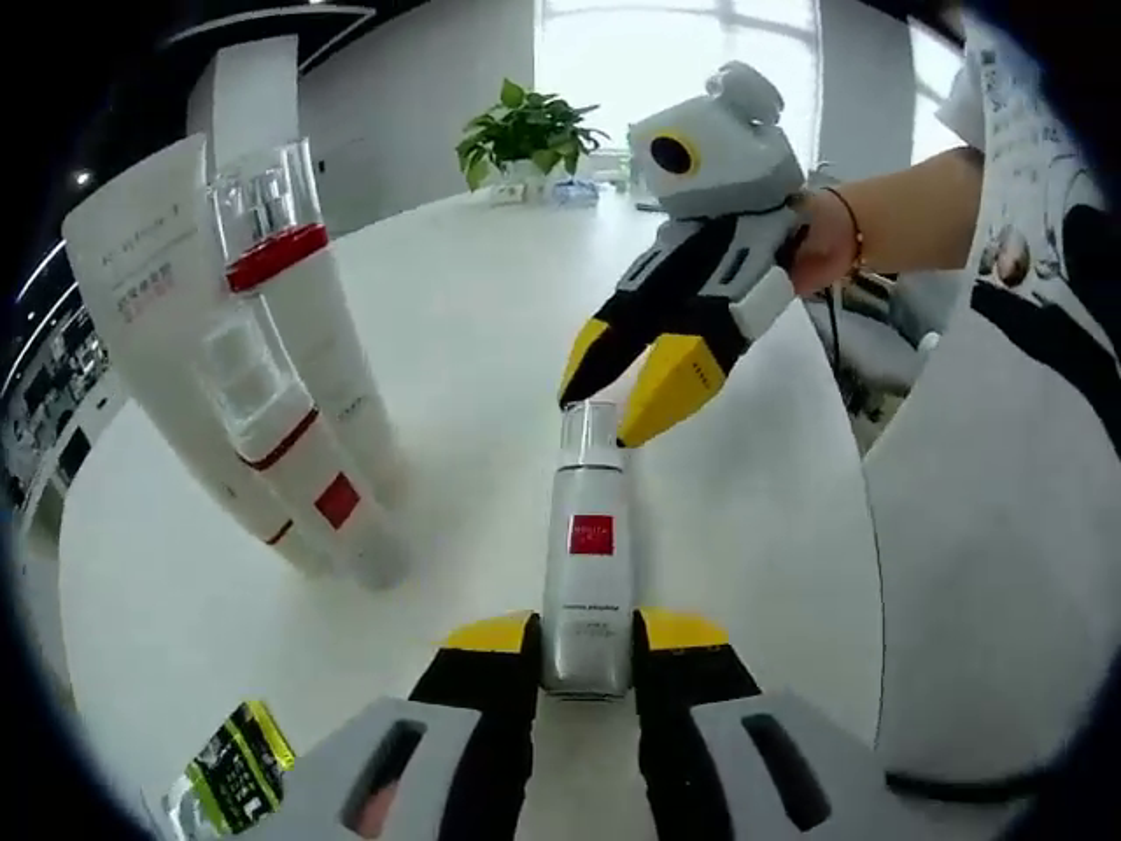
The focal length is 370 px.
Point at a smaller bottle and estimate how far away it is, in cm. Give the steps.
Position in the image: (589, 568)
Endpoints: (549, 546), (632, 552)
Size in pixels = √((632 - 549)² + (552 - 546)²) = 83 px
Physical size ≈ 2.6 cm
Depth = focal length × physical size / size in pixels = 370 × 2.6 / 83 = 11.6 cm
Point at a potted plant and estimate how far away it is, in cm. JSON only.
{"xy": [531, 127], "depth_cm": 68.0}
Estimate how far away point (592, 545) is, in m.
0.112
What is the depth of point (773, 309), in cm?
12.9
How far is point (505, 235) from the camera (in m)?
0.530
